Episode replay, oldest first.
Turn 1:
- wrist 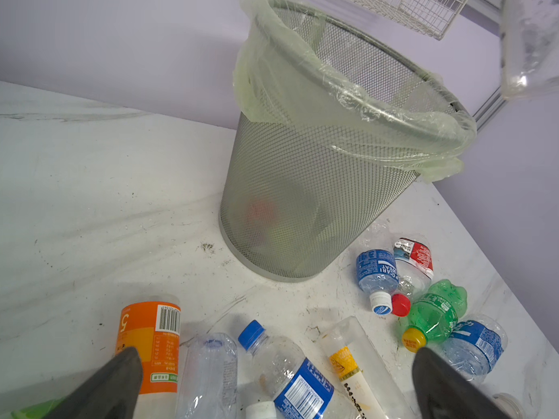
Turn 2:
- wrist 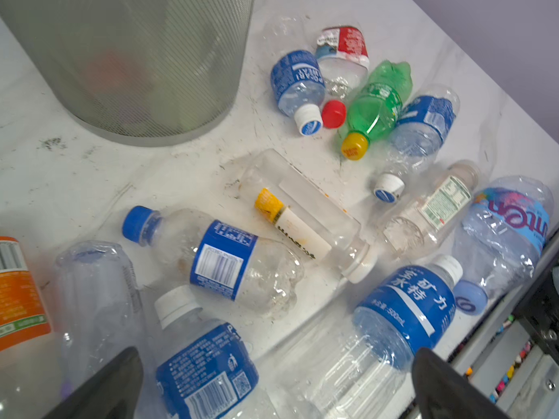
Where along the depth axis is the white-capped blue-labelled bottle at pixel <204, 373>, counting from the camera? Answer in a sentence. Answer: Seen from the camera, the white-capped blue-labelled bottle at pixel <204, 373> lies at a depth of 18.2 centimeters.
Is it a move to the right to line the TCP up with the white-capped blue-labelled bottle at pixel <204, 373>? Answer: No.
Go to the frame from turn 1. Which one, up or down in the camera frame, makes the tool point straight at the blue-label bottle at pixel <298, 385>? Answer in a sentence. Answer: Seen from the hand camera, aiming at the blue-label bottle at pixel <298, 385> calls for a shift down.
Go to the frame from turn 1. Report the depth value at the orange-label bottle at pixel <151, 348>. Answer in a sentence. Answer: The image puts the orange-label bottle at pixel <151, 348> at a depth of 25.2 centimeters.
